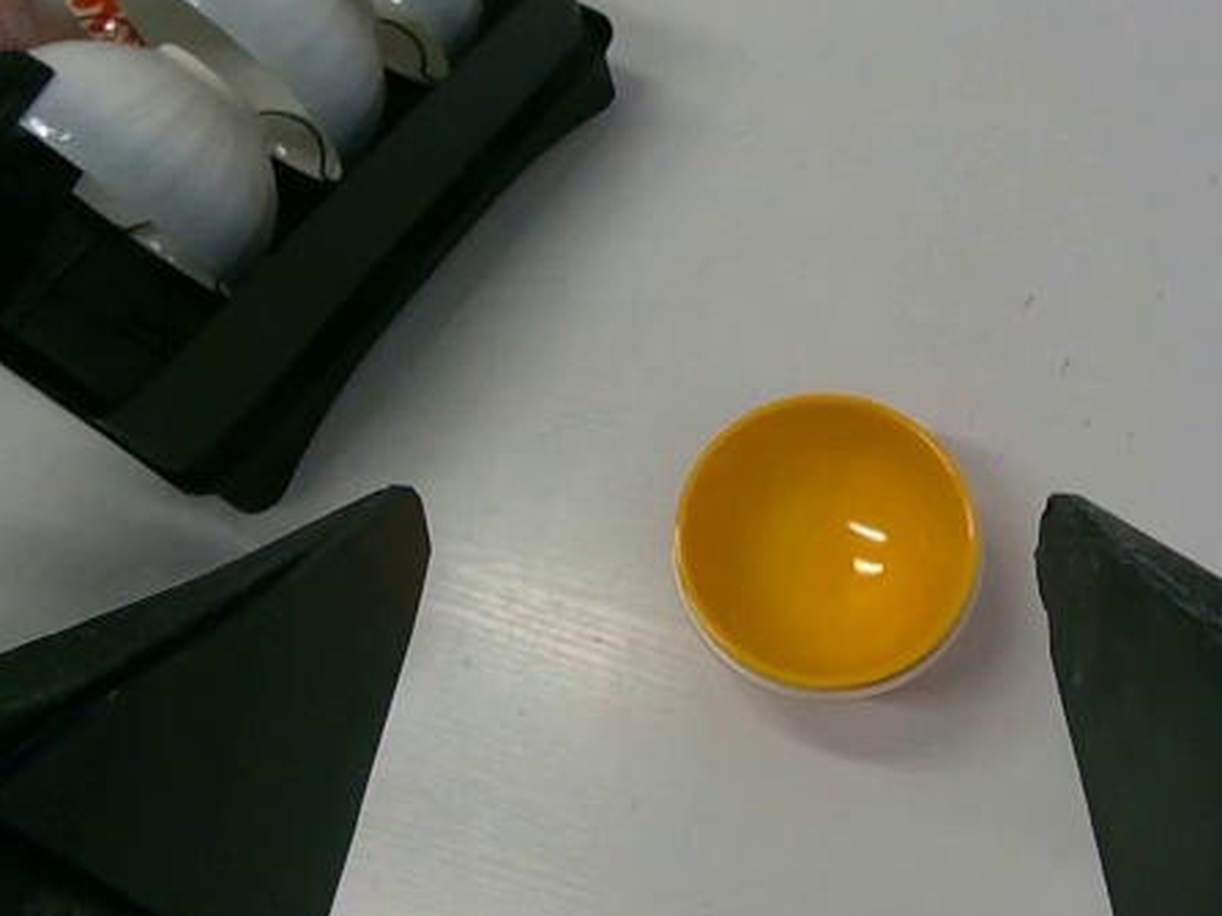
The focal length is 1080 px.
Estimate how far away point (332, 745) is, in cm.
11.9
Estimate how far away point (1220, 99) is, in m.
0.556
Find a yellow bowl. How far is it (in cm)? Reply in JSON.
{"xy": [829, 550], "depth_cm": 43.6}
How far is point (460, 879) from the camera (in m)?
0.414
